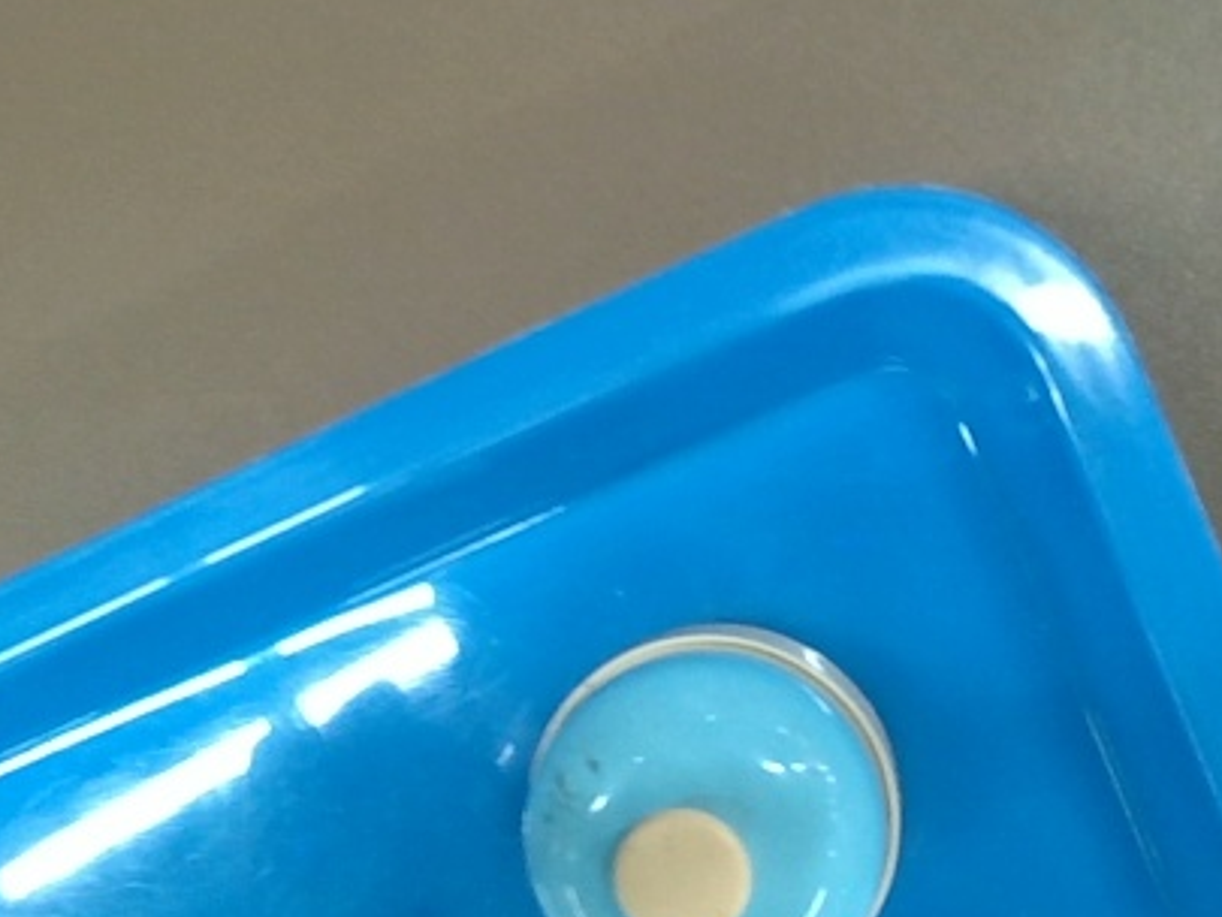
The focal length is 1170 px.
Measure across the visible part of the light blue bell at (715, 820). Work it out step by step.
Actual size ≈ 6.0 cm
Opposite edges: (526, 820), (897, 820)
Size in the image = 897 - 526 = 371 px
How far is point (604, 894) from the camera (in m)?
0.178
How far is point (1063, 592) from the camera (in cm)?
19.7
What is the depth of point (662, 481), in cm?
21.0
